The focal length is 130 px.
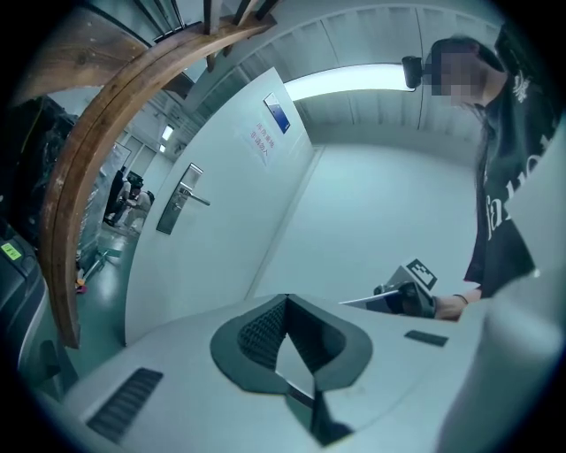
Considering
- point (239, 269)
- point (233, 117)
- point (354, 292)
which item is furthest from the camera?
point (239, 269)

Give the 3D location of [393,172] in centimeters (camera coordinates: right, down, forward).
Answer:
(92.0, -46.9, 89.4)

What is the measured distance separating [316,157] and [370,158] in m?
0.53

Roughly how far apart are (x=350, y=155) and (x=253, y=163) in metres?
0.95

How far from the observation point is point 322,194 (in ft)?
3.66

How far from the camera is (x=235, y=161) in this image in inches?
26.79

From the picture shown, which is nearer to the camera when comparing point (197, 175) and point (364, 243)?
point (197, 175)

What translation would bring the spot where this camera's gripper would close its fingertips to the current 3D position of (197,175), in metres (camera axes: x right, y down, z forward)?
(-0.419, -0.300, 0.434)

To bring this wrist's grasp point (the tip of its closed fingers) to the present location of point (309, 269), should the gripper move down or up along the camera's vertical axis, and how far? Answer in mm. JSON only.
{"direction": "down", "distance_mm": 257}

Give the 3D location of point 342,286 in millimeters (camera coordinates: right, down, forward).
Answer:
(393, 398, 822)

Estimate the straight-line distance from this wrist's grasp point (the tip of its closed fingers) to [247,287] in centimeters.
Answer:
111.5

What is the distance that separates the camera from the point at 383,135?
3.378 feet

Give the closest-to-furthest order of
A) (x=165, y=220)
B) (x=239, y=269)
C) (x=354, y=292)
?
(x=165, y=220), (x=354, y=292), (x=239, y=269)

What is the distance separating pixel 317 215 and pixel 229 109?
929 millimetres

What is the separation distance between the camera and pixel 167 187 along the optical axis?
456mm

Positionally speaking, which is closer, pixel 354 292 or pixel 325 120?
pixel 354 292

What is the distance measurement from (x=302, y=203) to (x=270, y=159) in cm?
47.4

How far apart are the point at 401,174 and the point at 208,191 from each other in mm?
1407

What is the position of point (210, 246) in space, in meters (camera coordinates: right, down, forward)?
(-0.426, 0.109, 0.713)

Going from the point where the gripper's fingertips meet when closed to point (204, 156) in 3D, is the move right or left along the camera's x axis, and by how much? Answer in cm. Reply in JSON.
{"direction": "left", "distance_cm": 39.1}

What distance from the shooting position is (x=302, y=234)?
1070 mm

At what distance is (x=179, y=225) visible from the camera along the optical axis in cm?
54.8

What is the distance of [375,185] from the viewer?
93.7 centimetres

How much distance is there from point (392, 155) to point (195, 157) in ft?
4.91

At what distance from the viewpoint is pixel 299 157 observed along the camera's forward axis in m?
1.12

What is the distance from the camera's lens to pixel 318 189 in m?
1.14

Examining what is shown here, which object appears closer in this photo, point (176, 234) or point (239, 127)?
point (176, 234)
